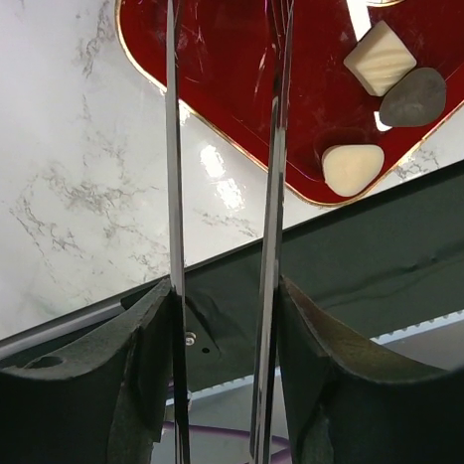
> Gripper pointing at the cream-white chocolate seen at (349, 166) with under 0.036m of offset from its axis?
no
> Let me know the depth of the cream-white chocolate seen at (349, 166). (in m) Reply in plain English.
Looks like 0.220m.
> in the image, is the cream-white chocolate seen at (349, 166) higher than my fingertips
Yes.
